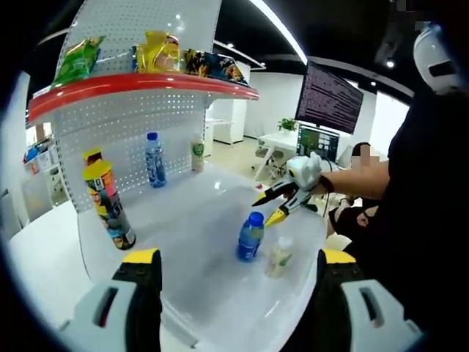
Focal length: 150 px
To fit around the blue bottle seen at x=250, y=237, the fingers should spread 2.6in.
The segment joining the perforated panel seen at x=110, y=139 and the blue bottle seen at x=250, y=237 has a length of 22.5in.
